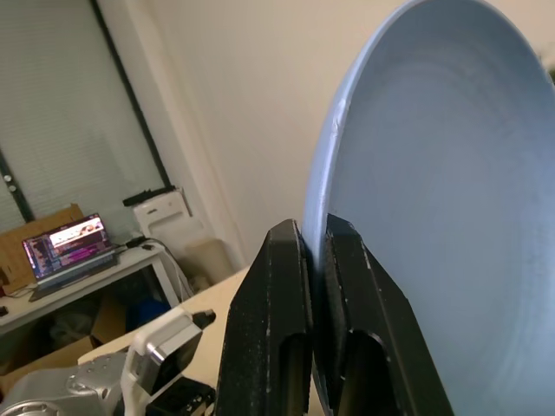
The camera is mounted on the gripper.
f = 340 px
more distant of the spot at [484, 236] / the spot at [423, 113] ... spot at [484, 236]
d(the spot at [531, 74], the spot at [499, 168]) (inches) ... 2
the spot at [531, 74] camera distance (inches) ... 6
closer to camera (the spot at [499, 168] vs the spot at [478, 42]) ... spot at [478, 42]
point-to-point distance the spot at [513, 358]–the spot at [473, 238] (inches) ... 2
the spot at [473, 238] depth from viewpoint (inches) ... 6
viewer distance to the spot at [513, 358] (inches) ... 6
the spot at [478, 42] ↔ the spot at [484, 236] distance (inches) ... 3
